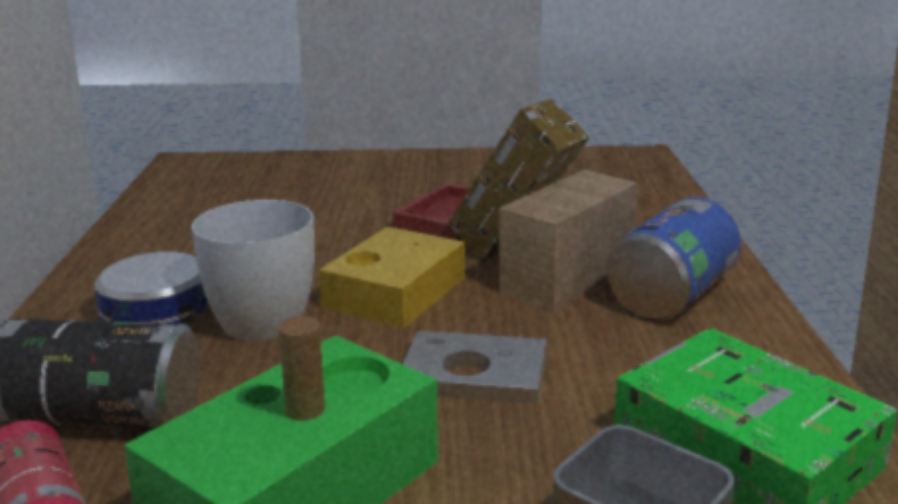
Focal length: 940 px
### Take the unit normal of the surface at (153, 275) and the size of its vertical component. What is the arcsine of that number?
Approx. 90°.

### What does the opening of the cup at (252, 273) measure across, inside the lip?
Approx. 0.087 m.

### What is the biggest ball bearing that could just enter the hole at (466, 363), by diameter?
Approx. 0.034 m.

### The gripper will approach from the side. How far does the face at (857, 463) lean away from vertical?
Approx. 0°.

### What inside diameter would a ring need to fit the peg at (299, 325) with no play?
Approx. 0.022 m.

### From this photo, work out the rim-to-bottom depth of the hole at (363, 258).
Approx. 0.008 m.

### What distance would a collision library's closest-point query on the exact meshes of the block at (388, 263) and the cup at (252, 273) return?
Approx. 0.008 m.

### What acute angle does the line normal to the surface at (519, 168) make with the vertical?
Approx. 90°.

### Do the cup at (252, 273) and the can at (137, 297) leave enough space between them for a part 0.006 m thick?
Yes.

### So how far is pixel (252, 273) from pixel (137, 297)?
Approx. 0.102 m.

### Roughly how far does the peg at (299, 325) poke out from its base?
Approx. 0.053 m.

